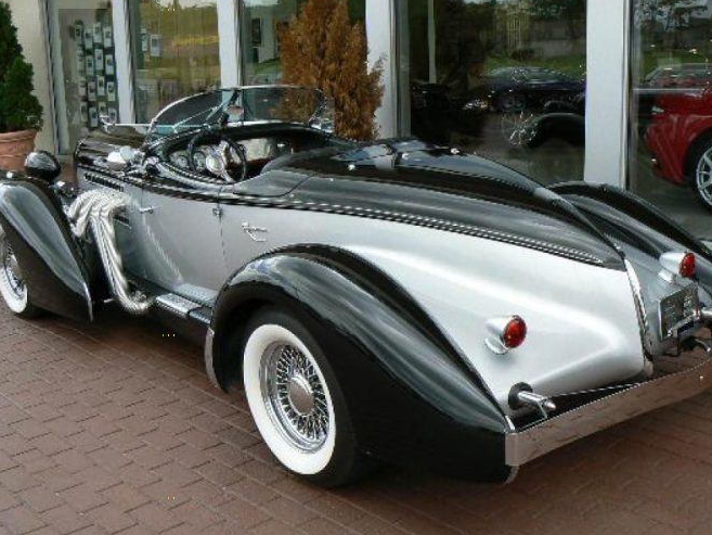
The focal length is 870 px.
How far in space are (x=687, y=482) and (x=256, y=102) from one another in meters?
3.37

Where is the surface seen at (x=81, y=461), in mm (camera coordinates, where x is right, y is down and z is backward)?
(-1201, 850, -3823)

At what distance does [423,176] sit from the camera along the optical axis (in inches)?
150

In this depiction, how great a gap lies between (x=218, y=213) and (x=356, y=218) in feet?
3.10

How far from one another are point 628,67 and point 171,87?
7347 millimetres

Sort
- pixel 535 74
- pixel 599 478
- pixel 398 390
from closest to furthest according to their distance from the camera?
pixel 398 390
pixel 599 478
pixel 535 74

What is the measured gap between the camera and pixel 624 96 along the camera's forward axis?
7.36m

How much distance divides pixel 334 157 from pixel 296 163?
0.18m

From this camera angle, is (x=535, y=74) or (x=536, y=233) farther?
(x=535, y=74)

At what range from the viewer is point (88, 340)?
18.1ft

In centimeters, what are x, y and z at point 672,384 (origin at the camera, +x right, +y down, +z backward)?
(117, 43, -318)

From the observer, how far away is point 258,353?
11.8ft

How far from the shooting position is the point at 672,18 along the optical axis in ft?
23.4

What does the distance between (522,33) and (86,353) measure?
5.23 m

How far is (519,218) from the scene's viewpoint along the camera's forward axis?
11.2ft

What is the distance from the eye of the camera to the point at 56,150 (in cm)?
1534

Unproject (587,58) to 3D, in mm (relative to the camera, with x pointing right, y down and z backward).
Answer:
(2025, -1826, -7549)

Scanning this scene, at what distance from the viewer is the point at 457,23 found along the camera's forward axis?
8.95 metres

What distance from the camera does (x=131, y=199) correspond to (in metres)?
5.05

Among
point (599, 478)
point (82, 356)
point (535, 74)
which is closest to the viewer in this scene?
point (599, 478)

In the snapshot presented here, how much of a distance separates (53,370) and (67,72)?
11169 mm

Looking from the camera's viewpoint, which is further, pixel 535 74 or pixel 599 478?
pixel 535 74

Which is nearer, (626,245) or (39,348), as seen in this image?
(626,245)
